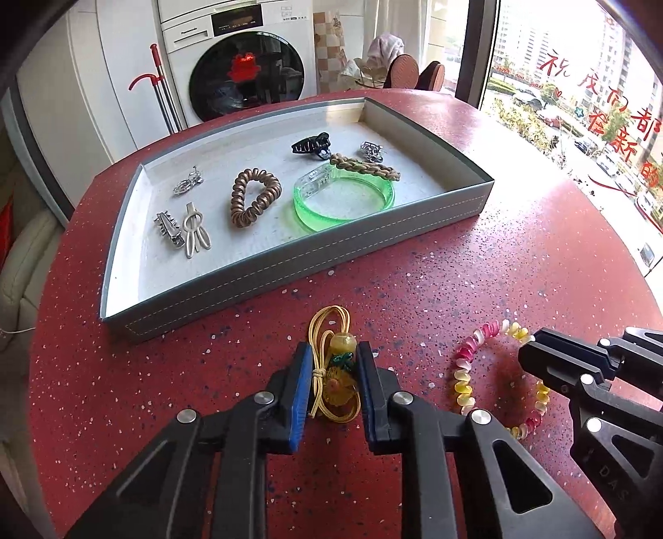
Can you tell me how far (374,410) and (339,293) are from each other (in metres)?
0.086

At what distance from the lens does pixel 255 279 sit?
0.136 m

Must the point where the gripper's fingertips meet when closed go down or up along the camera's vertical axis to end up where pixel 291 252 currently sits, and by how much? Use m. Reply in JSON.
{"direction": "up", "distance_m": 0.051}

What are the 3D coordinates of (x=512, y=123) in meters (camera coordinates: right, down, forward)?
(2.985, -2.671, 2.860)

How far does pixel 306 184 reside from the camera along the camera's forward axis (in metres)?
0.183

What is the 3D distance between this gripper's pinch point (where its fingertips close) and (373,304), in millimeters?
36

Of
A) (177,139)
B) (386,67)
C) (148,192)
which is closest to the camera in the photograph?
(148,192)

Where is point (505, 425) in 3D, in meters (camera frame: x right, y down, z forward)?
(0.096, 0.079, 0.103)

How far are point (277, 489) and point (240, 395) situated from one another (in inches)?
2.13

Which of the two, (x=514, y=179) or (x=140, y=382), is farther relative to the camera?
(x=514, y=179)

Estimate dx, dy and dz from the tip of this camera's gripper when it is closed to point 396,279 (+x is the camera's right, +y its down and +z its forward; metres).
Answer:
(0.039, -0.037, 0.026)

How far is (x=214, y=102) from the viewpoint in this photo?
790 millimetres

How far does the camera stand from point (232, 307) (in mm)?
148

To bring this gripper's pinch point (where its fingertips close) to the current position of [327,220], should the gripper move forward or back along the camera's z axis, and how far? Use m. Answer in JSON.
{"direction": "forward", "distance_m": 0.031}

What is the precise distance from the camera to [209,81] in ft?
2.290

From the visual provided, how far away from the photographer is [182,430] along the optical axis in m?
0.058

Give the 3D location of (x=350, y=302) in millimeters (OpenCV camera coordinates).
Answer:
(9, 11, 148)

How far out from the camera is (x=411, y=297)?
0.149 metres

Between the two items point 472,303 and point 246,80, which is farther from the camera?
point 246,80

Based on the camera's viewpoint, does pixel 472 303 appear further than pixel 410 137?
No

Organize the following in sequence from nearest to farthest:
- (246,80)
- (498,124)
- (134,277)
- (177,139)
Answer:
(134,277) → (177,139) → (498,124) → (246,80)

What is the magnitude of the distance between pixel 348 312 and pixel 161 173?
0.263 m

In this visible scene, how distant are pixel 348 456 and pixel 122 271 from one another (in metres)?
0.190

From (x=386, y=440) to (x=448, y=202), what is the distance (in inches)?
5.87

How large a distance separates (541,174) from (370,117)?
9.95 inches

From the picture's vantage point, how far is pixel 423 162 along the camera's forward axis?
22.2 cm

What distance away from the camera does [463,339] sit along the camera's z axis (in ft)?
0.437
